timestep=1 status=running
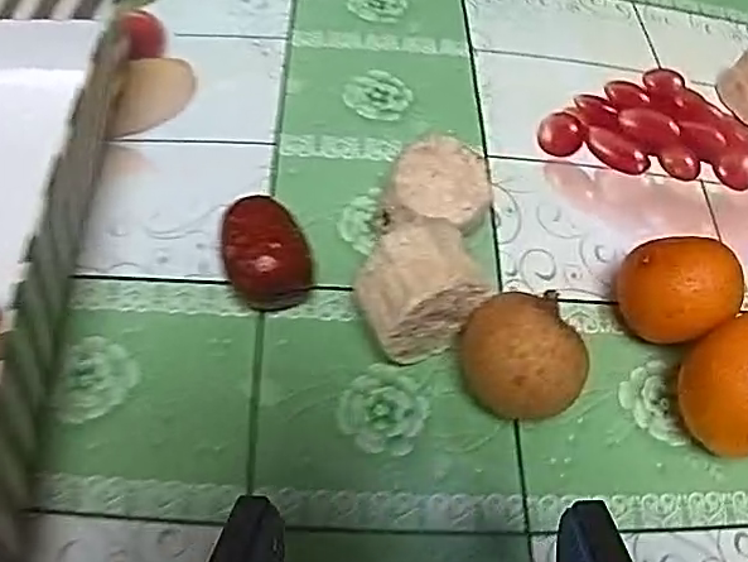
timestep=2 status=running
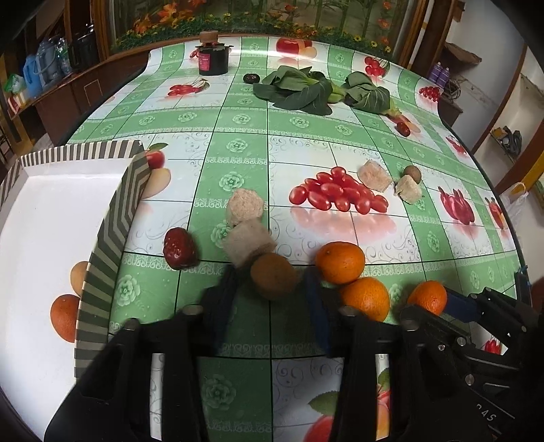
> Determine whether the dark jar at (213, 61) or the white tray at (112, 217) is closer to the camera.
white tray
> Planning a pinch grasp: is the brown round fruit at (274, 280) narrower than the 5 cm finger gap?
Yes
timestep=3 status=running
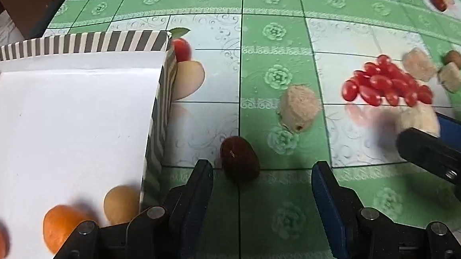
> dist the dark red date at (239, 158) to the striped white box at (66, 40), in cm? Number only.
16.1
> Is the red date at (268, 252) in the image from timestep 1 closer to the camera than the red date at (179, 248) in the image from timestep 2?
No
